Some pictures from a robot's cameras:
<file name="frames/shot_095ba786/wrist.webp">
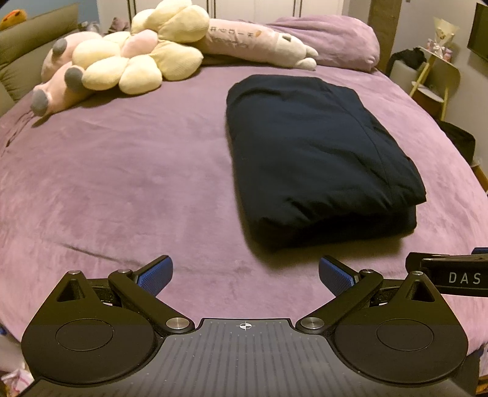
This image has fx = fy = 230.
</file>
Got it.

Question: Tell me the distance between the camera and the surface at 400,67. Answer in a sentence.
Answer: It's roughly 164.6 centimetres from the lens.

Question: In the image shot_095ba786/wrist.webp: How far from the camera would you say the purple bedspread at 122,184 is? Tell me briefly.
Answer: 35.4 centimetres.

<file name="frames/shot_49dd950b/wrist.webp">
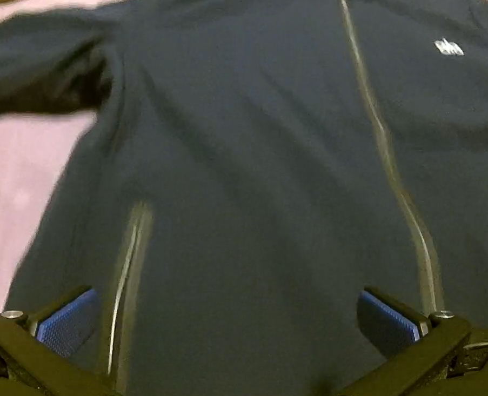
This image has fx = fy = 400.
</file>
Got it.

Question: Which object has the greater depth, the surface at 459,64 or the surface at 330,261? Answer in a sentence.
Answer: The surface at 459,64 is further away.

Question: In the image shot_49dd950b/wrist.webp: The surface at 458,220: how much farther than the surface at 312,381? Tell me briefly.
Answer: About 6.6 centimetres further away.

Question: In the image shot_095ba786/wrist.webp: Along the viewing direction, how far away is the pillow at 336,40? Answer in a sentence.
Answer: Its depth is about 72.2 centimetres.

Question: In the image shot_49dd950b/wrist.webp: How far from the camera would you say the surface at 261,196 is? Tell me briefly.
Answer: Depth: 25.9 centimetres.

